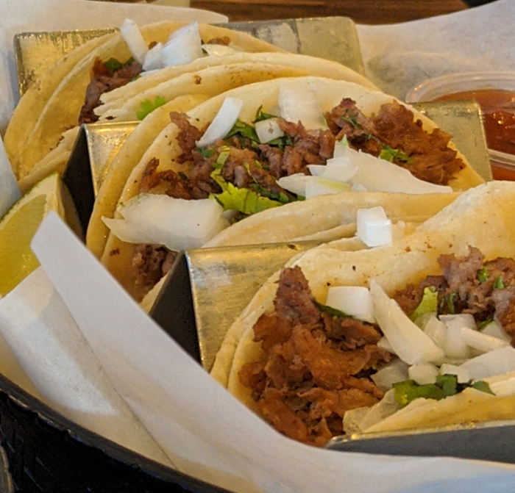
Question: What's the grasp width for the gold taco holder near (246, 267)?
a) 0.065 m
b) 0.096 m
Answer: b

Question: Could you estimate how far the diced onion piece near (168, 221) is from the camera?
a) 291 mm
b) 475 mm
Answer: a

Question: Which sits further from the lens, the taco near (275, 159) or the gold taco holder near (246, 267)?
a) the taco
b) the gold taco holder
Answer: a

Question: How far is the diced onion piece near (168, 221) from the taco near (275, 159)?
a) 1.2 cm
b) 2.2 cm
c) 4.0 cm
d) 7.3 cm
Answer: c

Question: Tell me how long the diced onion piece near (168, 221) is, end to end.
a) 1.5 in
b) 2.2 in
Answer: a

